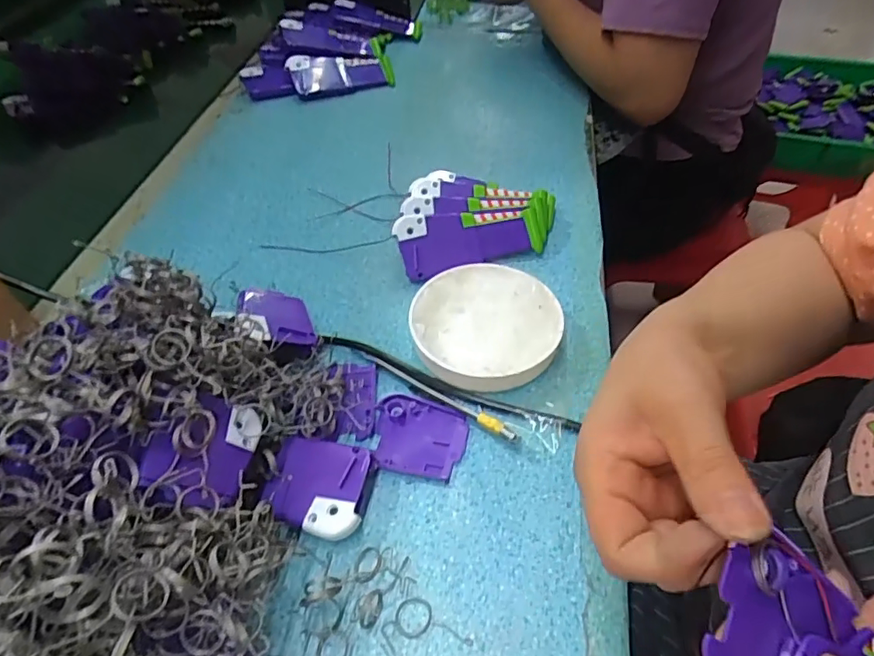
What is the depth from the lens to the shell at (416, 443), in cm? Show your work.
Edge pixels: (375, 428), (466, 446)
Physical size across the view ≈ 5.9 cm
Size in pixels = √((466 − 375)² + (446 − 428)²) = 93 px
Focal length ≈ 540 px
Depth = focal length × physical size / size in pixels = 540 × 5.9 / 93 = 34.3 cm
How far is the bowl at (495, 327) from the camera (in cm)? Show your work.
Edge pixels: (408, 327), (564, 327)
Physical size across the view ≈ 11.2 cm
Size in pixels = 564 − 408 = 156 px
Depth = focal length × physical size / size in pixels = 540 × 11.2 / 156 = 38.8 cm
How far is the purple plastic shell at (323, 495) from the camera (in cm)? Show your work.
Edge pixels: (262, 497), (361, 517)
Physical size across the view ≈ 5.8 cm
Size in pixels = √((361 − 262)² + (517 − 497)²) = 101 px
Depth = focal length × physical size / size in pixels = 540 × 5.8 / 101 = 31.0 cm
